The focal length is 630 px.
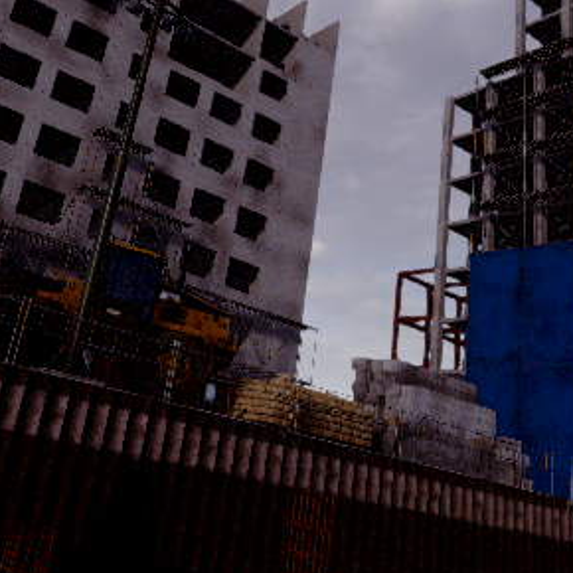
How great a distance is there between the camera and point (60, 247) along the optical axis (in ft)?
122

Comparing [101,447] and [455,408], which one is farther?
[455,408]

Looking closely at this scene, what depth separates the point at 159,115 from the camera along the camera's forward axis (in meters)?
42.9

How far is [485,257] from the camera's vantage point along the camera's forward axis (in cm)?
5042

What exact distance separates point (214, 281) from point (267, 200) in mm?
8233

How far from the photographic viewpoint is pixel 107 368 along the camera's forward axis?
101 ft

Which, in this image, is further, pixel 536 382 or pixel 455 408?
pixel 536 382

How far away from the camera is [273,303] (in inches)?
1910

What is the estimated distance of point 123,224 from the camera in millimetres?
40492

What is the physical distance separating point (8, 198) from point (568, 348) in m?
35.7

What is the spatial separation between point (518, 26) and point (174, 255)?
40026mm

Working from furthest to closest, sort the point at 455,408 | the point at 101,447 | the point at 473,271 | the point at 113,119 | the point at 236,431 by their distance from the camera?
the point at 473,271 > the point at 113,119 > the point at 455,408 > the point at 236,431 > the point at 101,447

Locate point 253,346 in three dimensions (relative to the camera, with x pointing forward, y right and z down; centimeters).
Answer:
(4695, -271, 408)

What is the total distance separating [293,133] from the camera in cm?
5143

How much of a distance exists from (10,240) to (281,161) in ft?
75.5

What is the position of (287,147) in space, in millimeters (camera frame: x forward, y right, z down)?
(50852, -133, -11317)

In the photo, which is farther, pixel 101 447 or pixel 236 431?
pixel 236 431

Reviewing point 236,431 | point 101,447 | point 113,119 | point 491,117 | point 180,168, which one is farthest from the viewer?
point 491,117

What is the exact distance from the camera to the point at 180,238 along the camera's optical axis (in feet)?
143

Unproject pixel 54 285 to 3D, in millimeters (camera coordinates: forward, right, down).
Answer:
(17331, -6647, -5)

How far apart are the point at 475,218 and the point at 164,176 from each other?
83.2ft

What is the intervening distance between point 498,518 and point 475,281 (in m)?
29.9

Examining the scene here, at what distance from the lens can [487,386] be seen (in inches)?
1890
